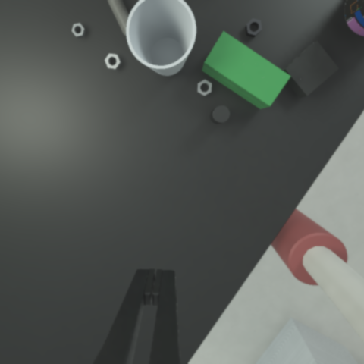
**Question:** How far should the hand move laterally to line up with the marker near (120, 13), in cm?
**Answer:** My estimate is 7.7 cm left.

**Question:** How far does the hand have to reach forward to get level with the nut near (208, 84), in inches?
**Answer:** Around 11.8 in forward.

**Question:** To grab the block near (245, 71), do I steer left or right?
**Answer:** The block near (245, 71)? right.

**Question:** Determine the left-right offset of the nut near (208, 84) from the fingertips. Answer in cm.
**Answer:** Probably 4.7 cm right.

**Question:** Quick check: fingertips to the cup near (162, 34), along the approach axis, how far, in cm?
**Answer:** Looks like 29.9 cm.

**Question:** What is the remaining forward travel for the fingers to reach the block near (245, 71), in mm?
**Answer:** About 263 mm, forward only.

